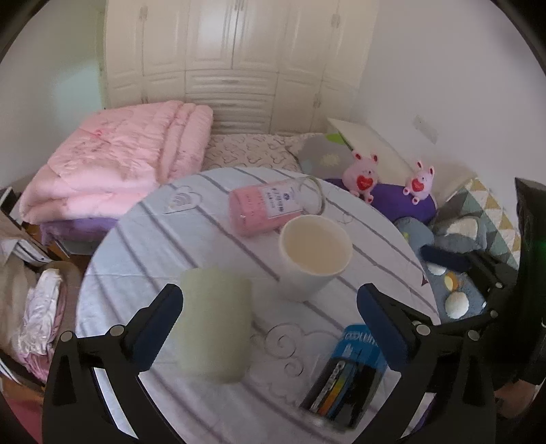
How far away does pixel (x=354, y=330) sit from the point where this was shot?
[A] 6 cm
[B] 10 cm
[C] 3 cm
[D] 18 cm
D
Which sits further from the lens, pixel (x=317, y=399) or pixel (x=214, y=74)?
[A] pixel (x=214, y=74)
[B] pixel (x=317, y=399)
A
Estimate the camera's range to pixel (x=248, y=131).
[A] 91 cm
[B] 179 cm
B
